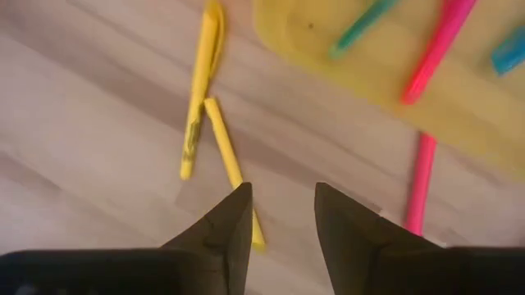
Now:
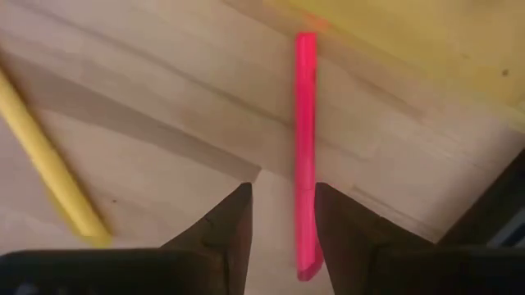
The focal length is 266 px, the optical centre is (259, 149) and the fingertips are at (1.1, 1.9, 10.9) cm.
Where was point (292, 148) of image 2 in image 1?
[407, 199]
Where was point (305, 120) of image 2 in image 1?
[423, 183]
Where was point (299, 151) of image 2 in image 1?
[414, 201]
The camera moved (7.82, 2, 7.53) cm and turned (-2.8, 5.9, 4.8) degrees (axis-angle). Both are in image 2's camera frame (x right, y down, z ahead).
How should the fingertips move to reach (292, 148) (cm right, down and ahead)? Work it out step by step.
Match in image 1: (407, 199)
Lens distortion: small
With the camera's turn undone = (407, 199) rotated by (2.8, -5.9, -4.8) degrees = (375, 173)
Shift in x = 375 - 292 = 83 px
Pixels from centre = 375 - 259 = 116 px
Depth = (focal length * move right - pixels from centre * move ahead) / shift = (266 * 7.82 - 116 * 7.53) / 83 = (2080.12 - 873.48) / 83 = 1206.64 / 83 = 14.5 cm
Right of the camera = (x - centre x) * depth / focal length = (292 - 259) * 14.5 / 266 = 1.8 cm
Down from the camera = (y - centre y) * depth / focal length = (148 - 149) * 14.5 / 266 = -0.1 cm
Offset = (right, down, depth) - fingertips = (1.8, -0.1, 14.5) - (1.1, 1.9, 10.9) = (0.7, -2.0, 3.6) cm
Between the fingers? no
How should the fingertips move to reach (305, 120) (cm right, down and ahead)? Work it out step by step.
Match in image 1: (423, 183)
Lens distortion: small
With the camera's turn undone = (423, 183) rotated by (2.8, -5.9, -4.8) degrees = (388, 156)
Shift in x = 388 - 305 = 83 px
Pixels from centre = 388 - 259 = 129 px
Depth = (focal length * move right - pixels from centre * move ahead) / shift = (266 * 7.82 - 129 * 7.53) / 83 = (2080.12 - 971.37) / 83 = 1108.75 / 83 = 13.4 cm
Right of the camera = (x - centre x) * depth / focal length = (305 - 259) * 13.4 / 266 = 2.3 cm
Down from the camera = (y - centre y) * depth / focal length = (120 - 149) * 13.4 / 266 = -1.5 cm
Offset = (right, down, depth) - fingertips = (2.3, -1.5, 13.4) - (1.1, 1.9, 10.9) = (1.2, -3.4, 2.5) cm
Between the fingers? no
